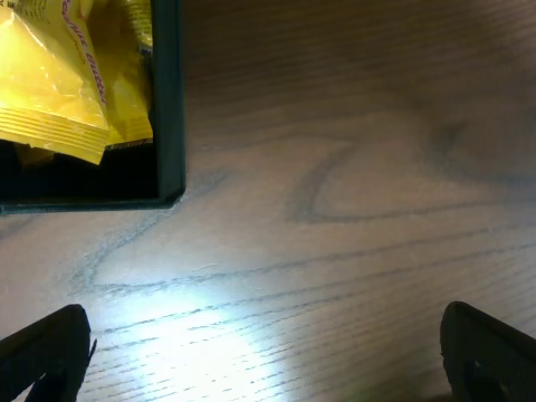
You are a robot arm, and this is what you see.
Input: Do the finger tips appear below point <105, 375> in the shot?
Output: no
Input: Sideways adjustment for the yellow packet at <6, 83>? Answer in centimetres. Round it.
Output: left 8 centimetres
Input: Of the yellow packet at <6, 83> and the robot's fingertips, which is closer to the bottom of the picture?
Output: the robot's fingertips
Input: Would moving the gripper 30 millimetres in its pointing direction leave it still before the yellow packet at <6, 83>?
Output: yes
